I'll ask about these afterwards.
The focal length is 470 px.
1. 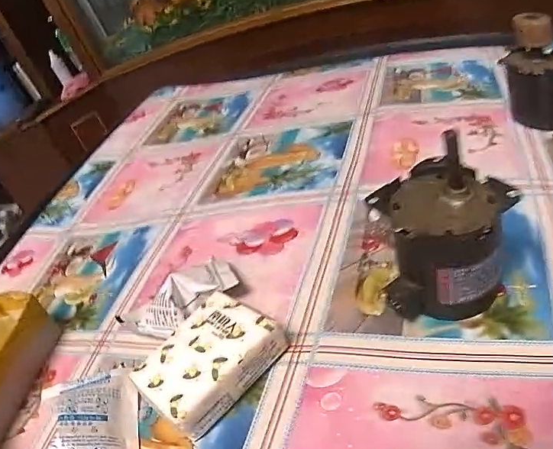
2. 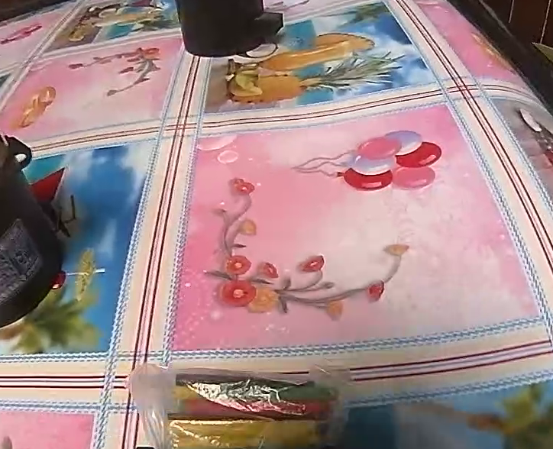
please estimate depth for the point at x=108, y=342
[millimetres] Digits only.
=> 151
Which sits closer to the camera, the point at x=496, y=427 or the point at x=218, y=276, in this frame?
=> point at x=496, y=427
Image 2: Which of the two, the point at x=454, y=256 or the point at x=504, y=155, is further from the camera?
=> point at x=504, y=155
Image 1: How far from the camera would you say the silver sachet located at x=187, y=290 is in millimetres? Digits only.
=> 282
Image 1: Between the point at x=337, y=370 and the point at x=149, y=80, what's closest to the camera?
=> point at x=337, y=370
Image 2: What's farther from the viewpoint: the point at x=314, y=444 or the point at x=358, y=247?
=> point at x=358, y=247
